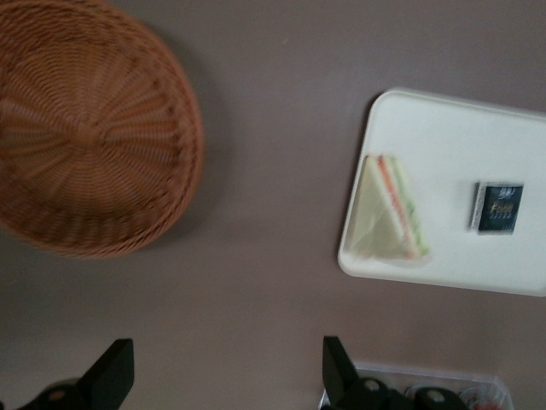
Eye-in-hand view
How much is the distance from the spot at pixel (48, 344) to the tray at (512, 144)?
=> My estimate is 74.7 centimeters.
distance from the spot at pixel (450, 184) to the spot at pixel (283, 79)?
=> Around 28.0 centimeters, point to point.
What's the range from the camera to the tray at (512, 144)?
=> Looks like 46.7 centimeters.
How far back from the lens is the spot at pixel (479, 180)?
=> 47.7 centimeters.
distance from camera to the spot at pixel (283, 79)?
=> It's roughly 42.3 centimeters from the lens.
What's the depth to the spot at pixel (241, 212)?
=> About 46.7 centimeters from the camera.
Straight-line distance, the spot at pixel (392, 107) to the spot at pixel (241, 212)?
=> About 24.9 centimeters apart.
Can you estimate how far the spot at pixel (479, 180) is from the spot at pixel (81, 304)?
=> Roughly 61.3 centimeters.
